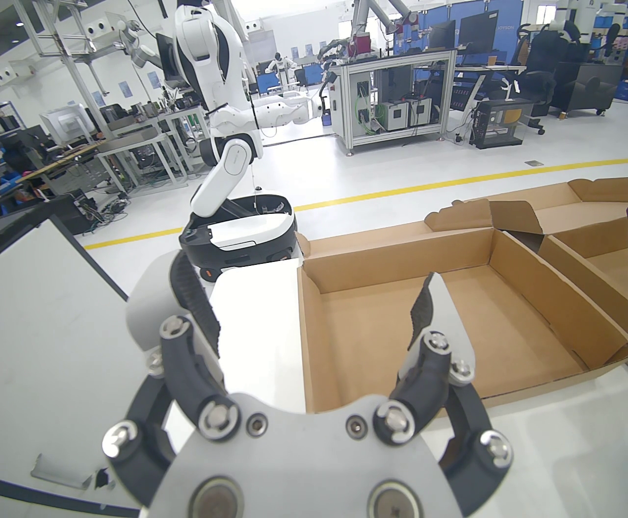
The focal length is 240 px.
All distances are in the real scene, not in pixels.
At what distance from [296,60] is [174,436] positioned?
230.38 inches

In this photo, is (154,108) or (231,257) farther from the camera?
(154,108)

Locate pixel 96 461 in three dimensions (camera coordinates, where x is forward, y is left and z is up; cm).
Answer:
(32.8, 32.8, -31.2)

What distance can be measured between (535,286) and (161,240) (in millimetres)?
2482

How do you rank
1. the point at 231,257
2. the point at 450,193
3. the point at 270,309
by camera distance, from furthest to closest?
1. the point at 450,193
2. the point at 231,257
3. the point at 270,309

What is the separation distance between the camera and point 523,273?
1.031 ft

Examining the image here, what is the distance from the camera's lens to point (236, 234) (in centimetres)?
131.6

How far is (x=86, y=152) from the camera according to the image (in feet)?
9.848

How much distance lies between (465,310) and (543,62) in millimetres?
4107

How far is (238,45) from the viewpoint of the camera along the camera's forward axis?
0.969 metres

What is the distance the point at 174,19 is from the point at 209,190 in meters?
0.712

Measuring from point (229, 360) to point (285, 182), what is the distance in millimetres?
2507

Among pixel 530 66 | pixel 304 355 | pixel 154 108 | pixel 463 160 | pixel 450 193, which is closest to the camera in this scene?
pixel 304 355

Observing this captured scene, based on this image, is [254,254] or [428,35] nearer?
[254,254]

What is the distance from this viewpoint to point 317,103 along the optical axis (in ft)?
3.182

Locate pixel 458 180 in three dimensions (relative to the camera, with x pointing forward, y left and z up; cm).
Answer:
(202.0, -134.5, 72.2)

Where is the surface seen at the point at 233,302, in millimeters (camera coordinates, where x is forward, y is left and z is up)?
(428, 133, -73)

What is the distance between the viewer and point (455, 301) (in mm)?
340

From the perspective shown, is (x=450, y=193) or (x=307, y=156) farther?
(x=307, y=156)

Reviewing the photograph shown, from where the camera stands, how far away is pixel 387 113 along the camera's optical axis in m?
2.737

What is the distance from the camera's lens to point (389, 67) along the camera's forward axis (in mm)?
2689

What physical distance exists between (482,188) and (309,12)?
473.2cm

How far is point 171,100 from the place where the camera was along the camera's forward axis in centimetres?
328.0
